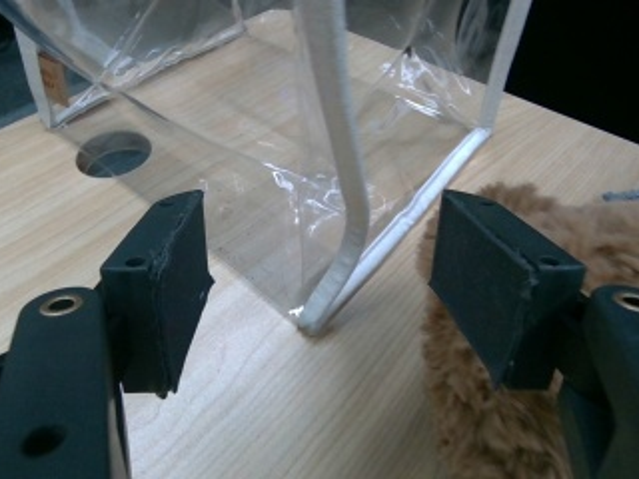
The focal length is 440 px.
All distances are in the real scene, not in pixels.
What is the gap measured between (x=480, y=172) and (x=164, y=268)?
250 millimetres

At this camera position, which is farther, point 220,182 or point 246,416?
point 220,182

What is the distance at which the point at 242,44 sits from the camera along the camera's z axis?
0.383 meters

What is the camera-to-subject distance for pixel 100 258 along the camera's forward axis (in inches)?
8.98

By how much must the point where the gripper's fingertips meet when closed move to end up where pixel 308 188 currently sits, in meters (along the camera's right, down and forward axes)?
(-0.006, -0.027, 0.161)

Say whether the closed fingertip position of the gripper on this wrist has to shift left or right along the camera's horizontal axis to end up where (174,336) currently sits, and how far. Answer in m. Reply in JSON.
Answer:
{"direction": "left", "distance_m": 0.027}

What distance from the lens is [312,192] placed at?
267mm

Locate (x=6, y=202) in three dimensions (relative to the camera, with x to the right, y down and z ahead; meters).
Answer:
(-0.190, -0.022, 0.251)

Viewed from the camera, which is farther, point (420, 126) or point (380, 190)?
point (420, 126)

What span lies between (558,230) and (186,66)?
326 millimetres

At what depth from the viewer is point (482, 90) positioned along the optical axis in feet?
0.990

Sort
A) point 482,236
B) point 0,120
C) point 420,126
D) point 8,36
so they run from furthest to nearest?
1. point 8,36
2. point 0,120
3. point 420,126
4. point 482,236

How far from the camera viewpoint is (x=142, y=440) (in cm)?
17.1

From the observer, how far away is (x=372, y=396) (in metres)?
0.188

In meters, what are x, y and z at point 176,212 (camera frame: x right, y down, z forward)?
(-0.032, -0.006, 0.096)

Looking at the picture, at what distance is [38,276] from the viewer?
0.219m

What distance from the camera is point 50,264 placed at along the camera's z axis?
224mm

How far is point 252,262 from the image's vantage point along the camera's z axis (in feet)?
0.757

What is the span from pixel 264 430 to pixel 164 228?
0.120 metres

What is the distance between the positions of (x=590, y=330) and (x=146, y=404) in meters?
0.169

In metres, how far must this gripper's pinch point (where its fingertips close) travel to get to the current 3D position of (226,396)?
0.112

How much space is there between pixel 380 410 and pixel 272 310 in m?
0.068

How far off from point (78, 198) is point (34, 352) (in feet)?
0.742

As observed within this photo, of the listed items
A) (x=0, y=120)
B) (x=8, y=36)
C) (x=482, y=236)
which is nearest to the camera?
(x=482, y=236)

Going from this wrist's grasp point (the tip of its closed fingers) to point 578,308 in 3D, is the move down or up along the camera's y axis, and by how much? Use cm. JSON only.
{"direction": "down", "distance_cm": 1.7}

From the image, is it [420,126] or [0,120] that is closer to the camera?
[420,126]

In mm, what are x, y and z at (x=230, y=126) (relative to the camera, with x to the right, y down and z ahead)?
(-64, -81, 307)
